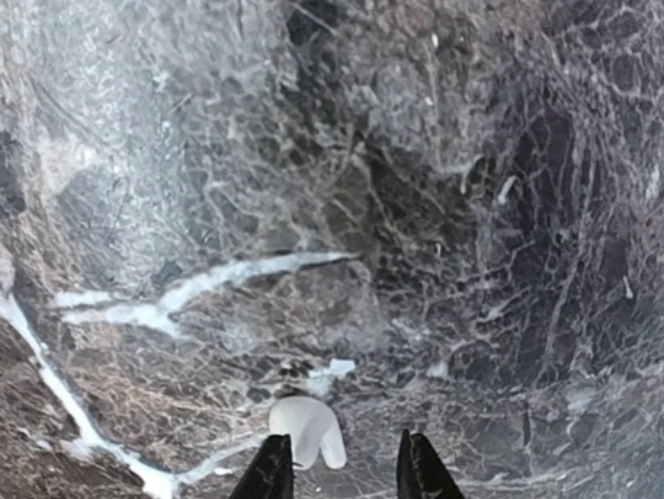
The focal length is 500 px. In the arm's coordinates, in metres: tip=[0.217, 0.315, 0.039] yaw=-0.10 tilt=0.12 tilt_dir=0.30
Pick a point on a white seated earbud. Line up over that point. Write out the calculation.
White seated earbud: pixel (304, 419)
Spot straight below the gripper: (333, 374)
Gap right in the picture ~ -0.008 m
Gap up in the picture ~ -0.015 m
Picture right, in the arm's axes = (cos(yaw), sin(yaw)) = (cos(-0.10), sin(-0.10)) = (0.995, -0.100)
Picture up, in the arm's axes = (-sin(yaw), cos(yaw)) = (0.100, 0.995)
Move = gap right * picture right + gap up * picture up = -0.008 * (0.995, -0.100) + (-0.015) * (0.100, 0.995) = (-0.009, -0.014) m
New position = tip + move = (0.217, 0.315) + (-0.009, -0.014) = (0.208, 0.301) m
Distance to move = sqrt((-0.009)**2 + (-0.014)**2) = 0.017 m
Lined up already (within 0.02 m)? 0.017 < 0.02, so yes
